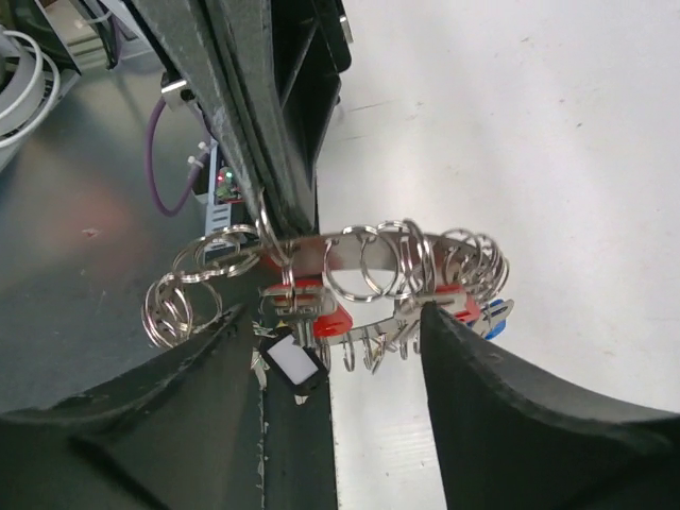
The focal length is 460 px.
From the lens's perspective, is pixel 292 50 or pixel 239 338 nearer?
pixel 239 338

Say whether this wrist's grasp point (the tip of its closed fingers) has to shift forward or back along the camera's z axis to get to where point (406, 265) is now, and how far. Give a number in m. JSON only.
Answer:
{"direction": "back", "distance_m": 0.023}

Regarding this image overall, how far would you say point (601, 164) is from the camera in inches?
16.90

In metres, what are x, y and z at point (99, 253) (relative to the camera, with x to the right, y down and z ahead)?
(-0.276, -0.002, 0.523)

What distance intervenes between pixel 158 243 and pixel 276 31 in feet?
1.327

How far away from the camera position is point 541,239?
1.346ft

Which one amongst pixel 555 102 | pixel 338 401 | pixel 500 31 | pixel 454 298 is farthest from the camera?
pixel 500 31

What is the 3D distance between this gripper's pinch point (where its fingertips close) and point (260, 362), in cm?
28.7

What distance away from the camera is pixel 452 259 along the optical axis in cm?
13.6

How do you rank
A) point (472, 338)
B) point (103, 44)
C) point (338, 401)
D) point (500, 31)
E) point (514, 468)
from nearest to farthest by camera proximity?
1. point (514, 468)
2. point (472, 338)
3. point (338, 401)
4. point (500, 31)
5. point (103, 44)

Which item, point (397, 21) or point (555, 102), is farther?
point (397, 21)

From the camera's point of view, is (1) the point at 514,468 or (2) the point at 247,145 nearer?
(1) the point at 514,468

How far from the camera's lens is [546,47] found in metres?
0.506

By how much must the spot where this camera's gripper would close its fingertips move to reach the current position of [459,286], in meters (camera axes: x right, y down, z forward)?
(0.037, -0.010, -0.012)

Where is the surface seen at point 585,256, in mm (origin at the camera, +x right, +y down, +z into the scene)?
(212, 1, 394)

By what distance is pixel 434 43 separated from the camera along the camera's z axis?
0.547 meters

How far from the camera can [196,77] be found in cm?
12.5

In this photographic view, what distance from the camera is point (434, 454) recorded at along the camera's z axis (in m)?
0.355

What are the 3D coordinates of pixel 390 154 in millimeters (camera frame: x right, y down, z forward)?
(54, -107, 490)

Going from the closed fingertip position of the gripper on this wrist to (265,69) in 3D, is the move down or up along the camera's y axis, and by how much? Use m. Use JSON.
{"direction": "up", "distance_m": 0.069}

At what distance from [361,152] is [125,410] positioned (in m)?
0.457

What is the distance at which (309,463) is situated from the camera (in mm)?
373

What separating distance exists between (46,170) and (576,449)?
709 mm

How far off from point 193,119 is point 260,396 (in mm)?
368

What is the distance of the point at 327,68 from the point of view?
17.5 cm

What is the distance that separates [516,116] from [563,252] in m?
0.160

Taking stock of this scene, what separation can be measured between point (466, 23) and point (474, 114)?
0.464ft
